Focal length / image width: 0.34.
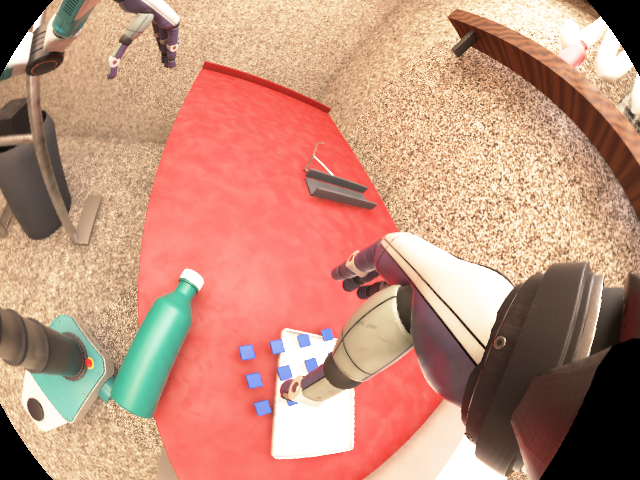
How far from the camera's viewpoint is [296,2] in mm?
779

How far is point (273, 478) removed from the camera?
0.569 feet

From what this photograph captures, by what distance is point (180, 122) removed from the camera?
1.490 feet

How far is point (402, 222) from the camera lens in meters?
0.936

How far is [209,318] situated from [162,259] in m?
0.121

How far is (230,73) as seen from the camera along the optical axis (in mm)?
794

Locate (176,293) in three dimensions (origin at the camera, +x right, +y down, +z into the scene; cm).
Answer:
(-18.7, 7.0, 23.3)

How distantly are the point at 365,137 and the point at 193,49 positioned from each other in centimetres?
131.6

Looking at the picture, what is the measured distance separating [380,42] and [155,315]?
1.763m

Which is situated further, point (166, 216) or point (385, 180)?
point (385, 180)

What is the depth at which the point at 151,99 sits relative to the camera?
3.319 ft

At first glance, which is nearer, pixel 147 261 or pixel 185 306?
pixel 185 306

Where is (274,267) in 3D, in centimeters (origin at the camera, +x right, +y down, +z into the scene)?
(-8.6, 5.2, 40.3)

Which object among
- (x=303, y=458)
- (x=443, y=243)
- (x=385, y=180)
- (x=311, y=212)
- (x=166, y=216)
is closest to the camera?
(x=303, y=458)

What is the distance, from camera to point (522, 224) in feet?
1.698

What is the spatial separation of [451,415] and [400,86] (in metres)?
1.406

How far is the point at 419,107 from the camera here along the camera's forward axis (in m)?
0.846

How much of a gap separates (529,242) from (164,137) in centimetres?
234.6

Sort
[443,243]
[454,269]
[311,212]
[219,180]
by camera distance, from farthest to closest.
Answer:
[443,243] > [311,212] > [219,180] > [454,269]

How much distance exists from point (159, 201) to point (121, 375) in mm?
303

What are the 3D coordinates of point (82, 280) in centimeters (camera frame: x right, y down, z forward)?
(-124.1, 21.2, 62.1)

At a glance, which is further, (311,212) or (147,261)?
(311,212)

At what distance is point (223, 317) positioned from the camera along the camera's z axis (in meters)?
0.296
